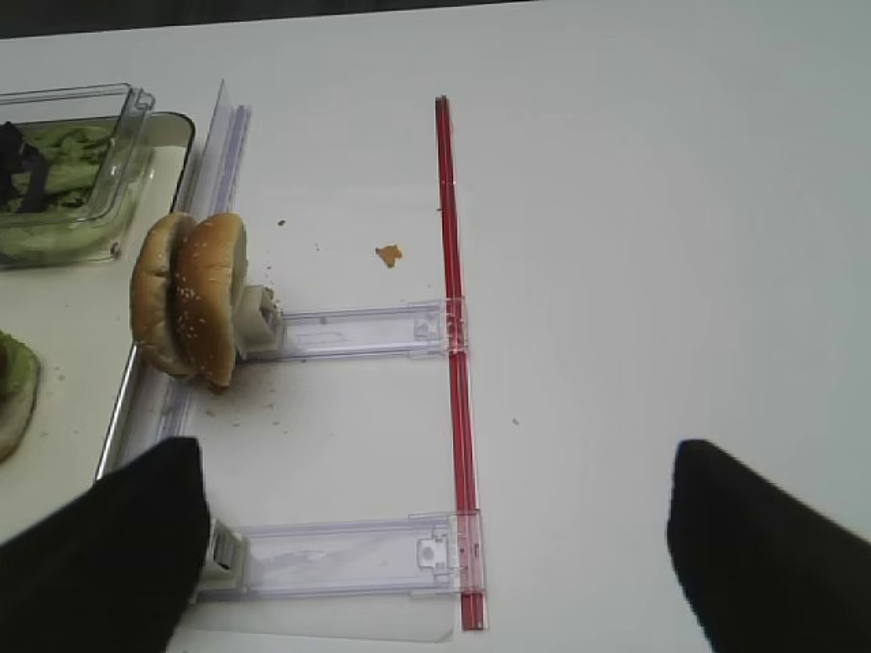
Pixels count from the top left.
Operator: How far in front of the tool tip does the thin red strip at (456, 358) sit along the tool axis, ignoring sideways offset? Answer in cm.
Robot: 25.6
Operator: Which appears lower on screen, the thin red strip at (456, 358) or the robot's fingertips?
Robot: the robot's fingertips
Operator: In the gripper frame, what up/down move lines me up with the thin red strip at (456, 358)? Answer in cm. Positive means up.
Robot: -10.0
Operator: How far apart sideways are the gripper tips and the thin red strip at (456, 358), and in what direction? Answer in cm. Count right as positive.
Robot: 1.2
